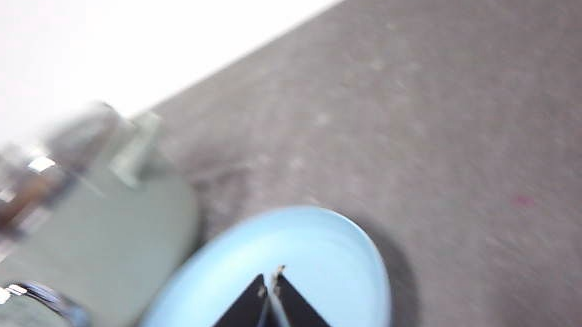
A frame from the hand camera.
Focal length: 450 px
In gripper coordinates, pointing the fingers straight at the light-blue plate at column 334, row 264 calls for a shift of 45 millimeters right and 82 millimeters down.
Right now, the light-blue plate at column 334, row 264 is 182 millimeters from the gripper tips.
